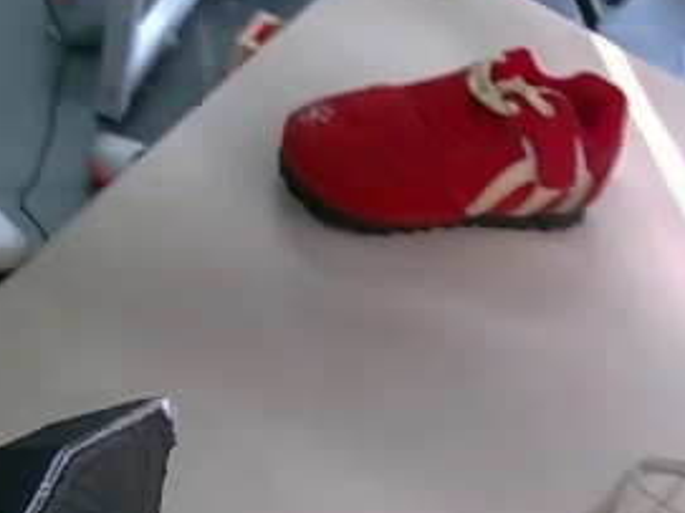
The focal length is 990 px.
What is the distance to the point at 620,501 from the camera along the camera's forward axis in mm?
230

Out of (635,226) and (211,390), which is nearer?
(211,390)

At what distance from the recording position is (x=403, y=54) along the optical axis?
1.808 feet

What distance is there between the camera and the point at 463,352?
0.398 m

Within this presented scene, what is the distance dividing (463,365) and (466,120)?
0.110m

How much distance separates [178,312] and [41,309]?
47 millimetres

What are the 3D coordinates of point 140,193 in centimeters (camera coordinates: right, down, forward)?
(-8.1, -2.4, 41.3)

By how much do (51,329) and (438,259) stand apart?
6.59 inches

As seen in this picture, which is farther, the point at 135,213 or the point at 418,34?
the point at 418,34

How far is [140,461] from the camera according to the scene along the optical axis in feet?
0.309

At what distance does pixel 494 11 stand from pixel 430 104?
8.13 inches

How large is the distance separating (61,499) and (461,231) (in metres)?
0.388

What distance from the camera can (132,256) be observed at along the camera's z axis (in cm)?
38.7

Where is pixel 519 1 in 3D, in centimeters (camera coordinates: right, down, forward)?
(11.2, -16.0, 64.0)

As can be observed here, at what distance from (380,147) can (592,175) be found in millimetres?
102

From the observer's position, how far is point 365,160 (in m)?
0.418

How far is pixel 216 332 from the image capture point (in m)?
0.370

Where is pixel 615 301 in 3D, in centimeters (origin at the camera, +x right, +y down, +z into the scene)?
(12.6, 2.0, 44.9)

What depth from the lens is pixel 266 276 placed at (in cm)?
39.9

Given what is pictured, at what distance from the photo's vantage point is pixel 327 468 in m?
0.336
